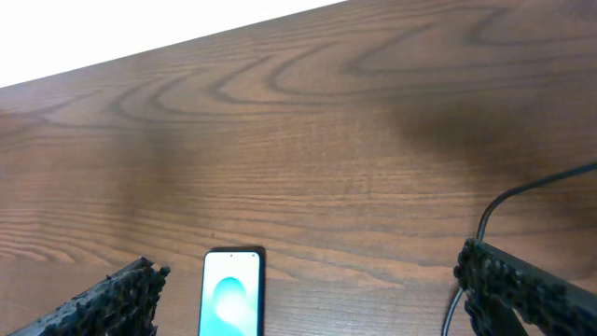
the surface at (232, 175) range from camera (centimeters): 38.1
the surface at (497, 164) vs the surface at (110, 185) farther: surface at (110, 185)
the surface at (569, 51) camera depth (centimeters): 28.8
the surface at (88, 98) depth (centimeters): 53.5
